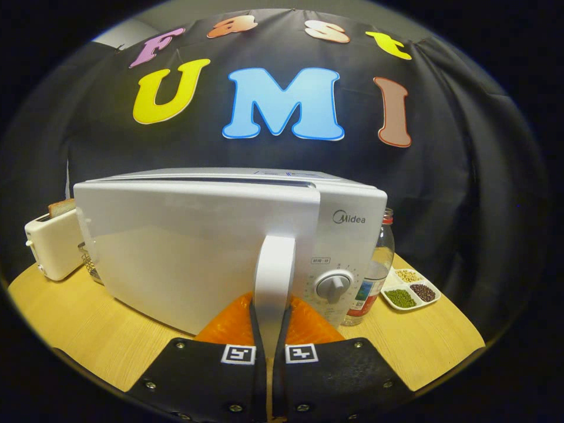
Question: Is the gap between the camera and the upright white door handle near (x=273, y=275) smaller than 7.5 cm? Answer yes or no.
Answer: no

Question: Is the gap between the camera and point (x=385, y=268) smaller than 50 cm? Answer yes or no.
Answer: yes

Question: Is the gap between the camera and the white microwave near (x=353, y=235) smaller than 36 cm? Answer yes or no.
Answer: yes

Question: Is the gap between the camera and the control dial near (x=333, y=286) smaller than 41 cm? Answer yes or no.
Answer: yes

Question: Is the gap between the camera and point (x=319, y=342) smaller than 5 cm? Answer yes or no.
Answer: no

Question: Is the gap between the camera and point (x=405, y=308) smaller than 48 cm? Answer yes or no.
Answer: yes

